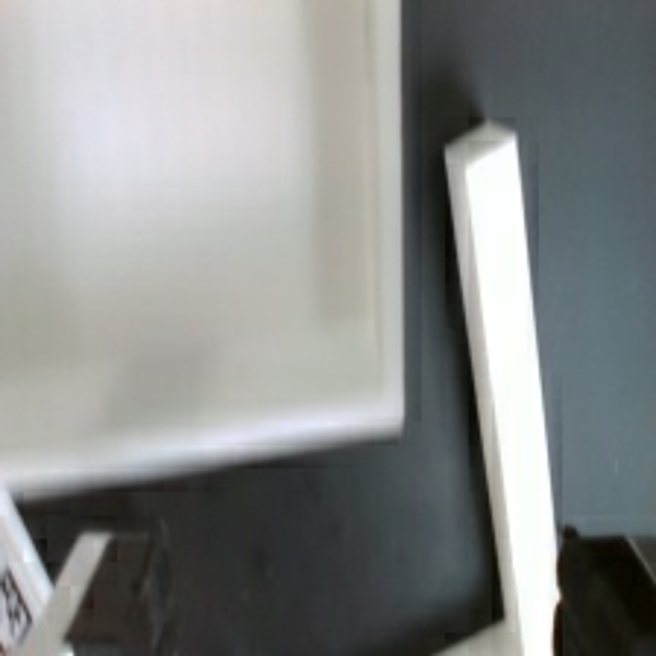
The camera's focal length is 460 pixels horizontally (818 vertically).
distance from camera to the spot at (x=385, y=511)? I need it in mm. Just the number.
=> 244
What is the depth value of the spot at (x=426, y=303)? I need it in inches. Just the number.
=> 8.8
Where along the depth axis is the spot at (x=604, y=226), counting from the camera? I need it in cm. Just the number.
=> 21.9
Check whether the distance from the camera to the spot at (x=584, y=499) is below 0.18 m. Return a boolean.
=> false
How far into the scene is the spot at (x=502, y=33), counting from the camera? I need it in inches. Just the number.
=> 7.9
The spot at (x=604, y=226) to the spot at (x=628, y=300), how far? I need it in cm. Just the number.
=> 2.6
